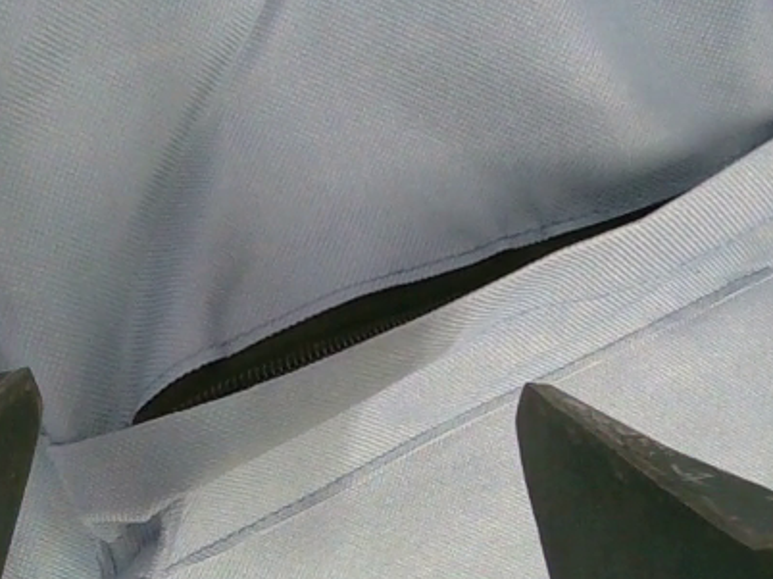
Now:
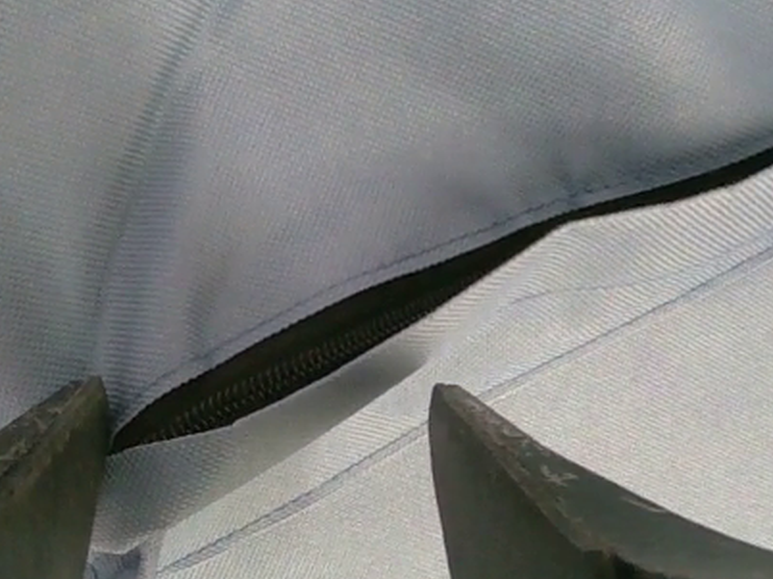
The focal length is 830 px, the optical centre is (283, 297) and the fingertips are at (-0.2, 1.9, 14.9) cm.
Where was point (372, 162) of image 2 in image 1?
[370, 189]
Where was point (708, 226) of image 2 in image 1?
[662, 241]
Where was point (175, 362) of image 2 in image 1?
[195, 348]
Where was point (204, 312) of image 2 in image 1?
[221, 307]
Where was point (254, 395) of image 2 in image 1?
[267, 381]
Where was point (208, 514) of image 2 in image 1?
[222, 505]
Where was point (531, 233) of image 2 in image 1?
[511, 260]
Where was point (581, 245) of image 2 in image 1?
[553, 263]
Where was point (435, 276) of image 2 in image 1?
[425, 288]
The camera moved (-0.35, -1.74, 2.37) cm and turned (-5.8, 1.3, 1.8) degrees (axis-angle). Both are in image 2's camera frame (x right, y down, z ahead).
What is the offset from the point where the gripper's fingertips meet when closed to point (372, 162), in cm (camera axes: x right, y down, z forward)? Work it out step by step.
Match in image 1: (370, 189)
Lens distortion: small
Without the rotation = (370, 189) rotated by (5.8, -1.3, -1.8) degrees = (348, 100)
Disparity in y = 100 − 162 = -62 px
Pixels from centre = 100 − 297 = -197 px
Depth = (focal length × move down − pixels from centre × move ahead) / disparity = (830 × (-1.74) − (-197) × 2.37) / (-62) = (-1444.2 − (-466.89)) / (-62) = -977.31 / (-62) = 15.8 cm
Right of the camera = (x − centre x) × depth / focal length = (372 − 283) × 15.8 / 830 = 1.7 cm
Down from the camera = (y − centre y) × depth / focal length = (162 − 297) × 15.8 / 830 = -2.6 cm
Offset = (right, down, depth) − fingertips = (1.7, -2.6, 15.8) − (-0.2, 1.9, 14.9) = (1.9, -4.5, 0.9) cm
Between the fingers? no
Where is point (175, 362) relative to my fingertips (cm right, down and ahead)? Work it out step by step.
Match in image 1: (195, 348)
Lens distortion: small
Without the rotation = (195, 348) rotated by (5.8, -1.3, -1.8) degrees = (176, 267)
Disparity in y = 267 − 362 = -95 px
Pixels from centre = 267 − 297 = -30 px
Depth = (focal length × move down − pixels from centre × move ahead) / disparity = (830 × (-1.74) − (-30) × 2.37) / (-95) = (-1444.2 − (-71.1)) / (-95) = -1373.1 / (-95) = 14.5 cm
Right of the camera = (x − centre x) × depth / focal length = (175 − 283) × 14.5 / 830 = -1.9 cm
Down from the camera = (y − centre y) × depth / focal length = (362 − 297) × 14.5 / 830 = 1.1 cm
Offset = (right, down, depth) − fingertips = (-1.9, 1.1, 14.5) − (-0.2, 1.9, 14.9) = (-1.7, -0.8, -0.4) cm
Between the fingers? yes
